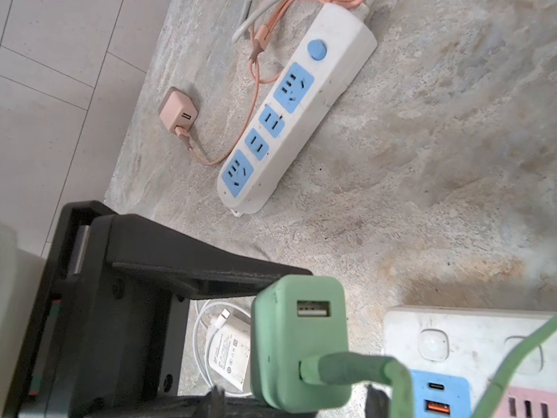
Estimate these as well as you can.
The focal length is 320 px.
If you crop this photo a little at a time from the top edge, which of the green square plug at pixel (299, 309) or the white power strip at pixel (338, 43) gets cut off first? the white power strip
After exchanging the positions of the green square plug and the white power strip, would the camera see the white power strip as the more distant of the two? no
